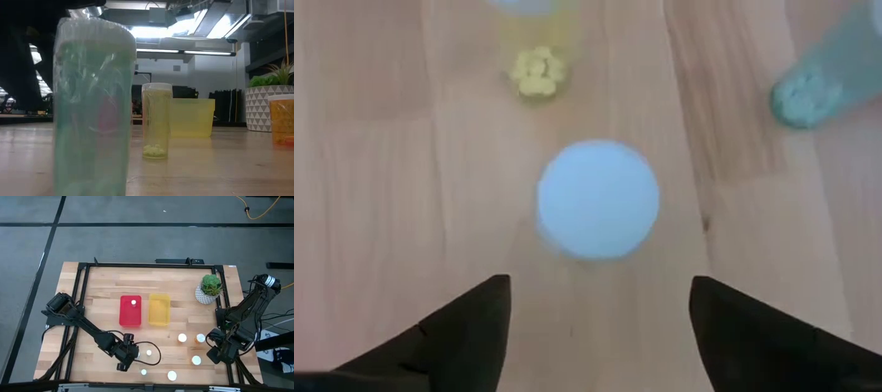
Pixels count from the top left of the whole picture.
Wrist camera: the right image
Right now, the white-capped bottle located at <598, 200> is 3 cm from the gripper tips.
